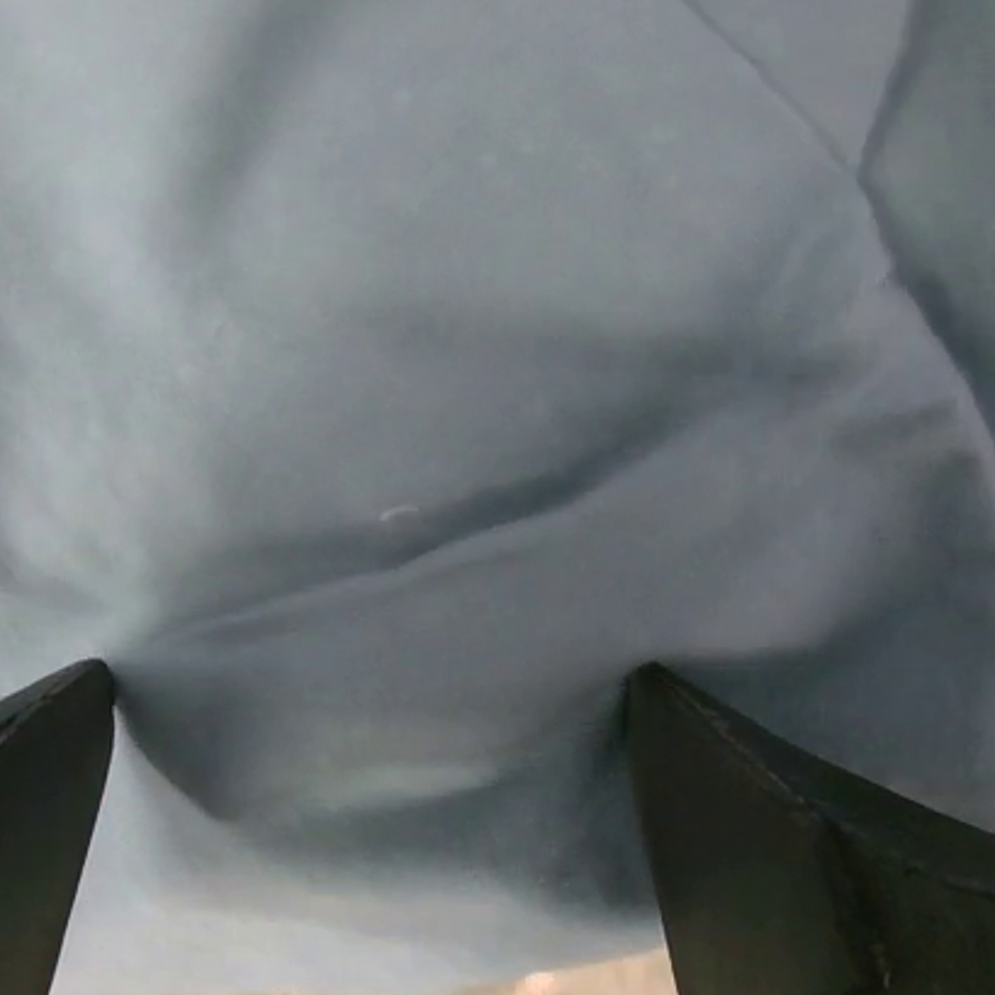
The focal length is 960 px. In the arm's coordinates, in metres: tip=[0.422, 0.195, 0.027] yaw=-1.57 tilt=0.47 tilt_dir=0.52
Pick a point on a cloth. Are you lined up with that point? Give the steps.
Cloth: pixel (380, 349)
Where the gripper would land: (365, 683)
Offset right in the image ≈ 0.001 m
Offset up in the image ≈ 0.051 m
Image right, in the arm's axes = (cos(yaw), sin(yaw)) = (cos(-1.57), sin(-1.57)) = (0.001, -1.000)
Image up, in the arm's axes = (-sin(yaw), cos(yaw)) = (1.000, 0.001)
Move = offset right × image right + offset up × image up = 0.001 × (0.001, -1.000) + 0.051 × (1.000, 0.001) = (0.051, -0.001) m
Goal = tip + move = (0.422, 0.195) + (0.051, -0.001) = (0.473, 0.194) m
Distance to move = √(0.051² + (-0.001)²) = 0.051 m
Lined up (within 0.02 m)? 0.051 ≥ 0.02, so no
